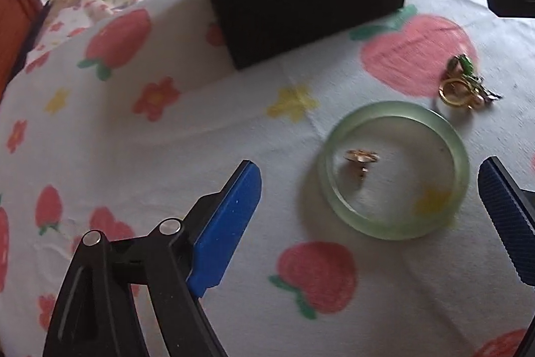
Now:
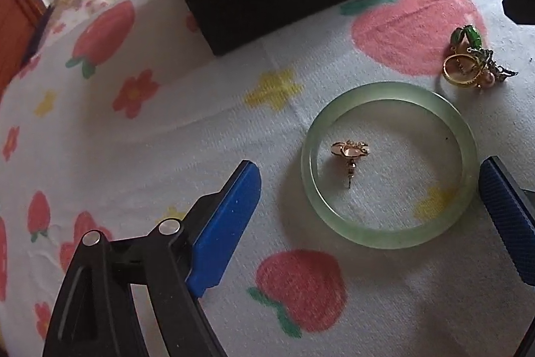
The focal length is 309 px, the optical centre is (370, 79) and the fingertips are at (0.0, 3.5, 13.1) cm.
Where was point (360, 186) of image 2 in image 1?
[369, 188]
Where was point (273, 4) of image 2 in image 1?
[292, 27]
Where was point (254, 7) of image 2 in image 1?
[275, 28]
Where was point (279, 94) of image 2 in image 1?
[297, 107]
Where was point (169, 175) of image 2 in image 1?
[192, 177]
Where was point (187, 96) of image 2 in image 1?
[209, 104]
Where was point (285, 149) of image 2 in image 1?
[303, 155]
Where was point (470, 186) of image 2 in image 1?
[462, 189]
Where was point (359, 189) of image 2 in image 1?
[368, 190]
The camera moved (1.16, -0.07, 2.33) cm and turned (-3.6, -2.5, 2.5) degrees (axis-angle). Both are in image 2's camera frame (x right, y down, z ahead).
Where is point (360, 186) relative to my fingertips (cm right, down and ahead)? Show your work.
Match in image 1: (369, 188)
Lens distortion: small
Corrected for the turn = (369, 188) rotated by (3.6, 2.5, -2.5) degrees = (387, 166)
Parallax in x = 387 − 360 = 27 px
Pixels from centre = 387 − 370 = 17 px
Depth = (focal length × move right − pixels from centre × move ahead) / parallax = (309 × 1.16 − 17 × 2.33) / 27 = (358.44 − 39.61) / 27 = 318.83 / 27 = 11.8 cm
Right of the camera ≈ -0.4 cm
Down from the camera ≈ 4.3 cm
From the fingertips = (right, down, depth) − fingertips = (-0.4, 4.3, 11.8) − (0.0, 3.5, 13.1) = (-0.4, 0.8, -1.3) cm
Would closing now pinch that exact spot? yes
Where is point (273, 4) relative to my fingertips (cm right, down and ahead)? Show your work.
Match in image 1: (292, 27)
Lens distortion: too large to triangulate
Depth ≈ 15.6 cm
Right of the camera ≈ -5.2 cm
Down from the camera ≈ -4.0 cm
From the fingertips = (right, down, depth) − fingertips = (-5.2, -4.0, 15.6) − (0.0, 3.5, 13.1) = (-5.2, -7.5, 2.5) cm
Would closing now pinch that exact spot? no
